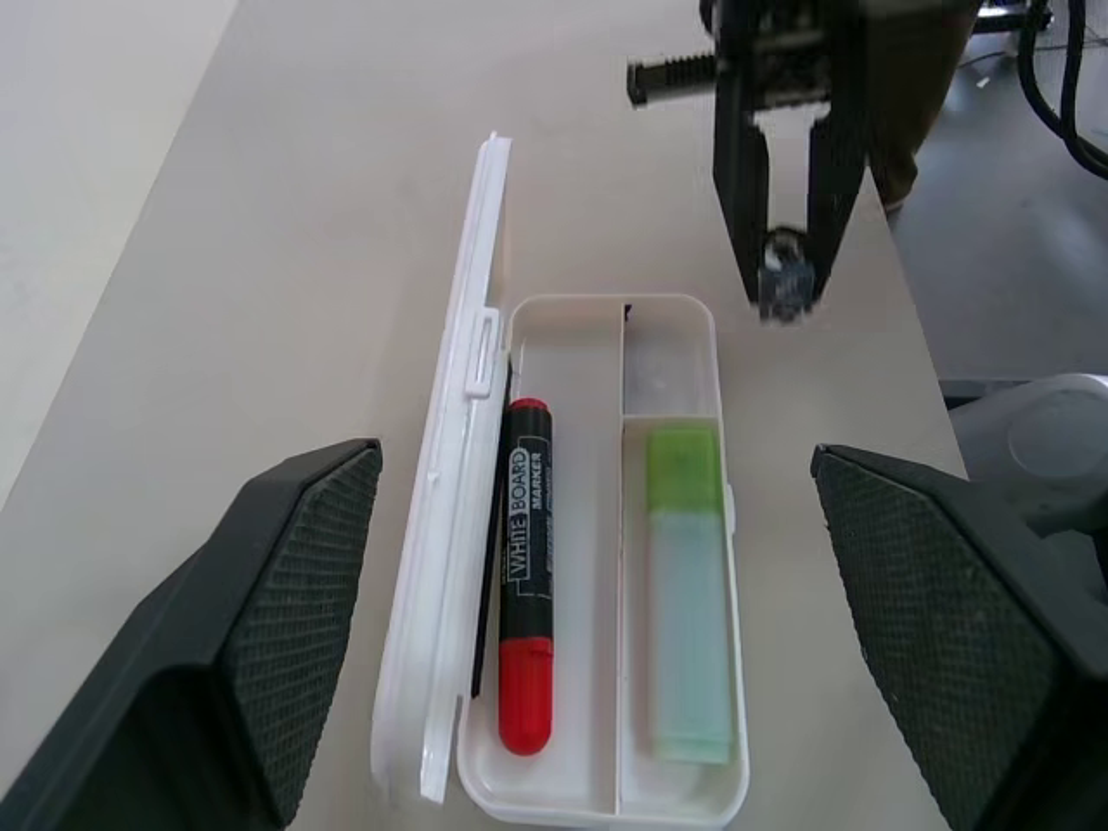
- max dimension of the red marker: 12.2 centimeters
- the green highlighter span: 11.6 centimeters
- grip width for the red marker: 1.7 centimeters
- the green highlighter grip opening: 2.6 centimeters
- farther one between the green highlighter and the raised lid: The green highlighter
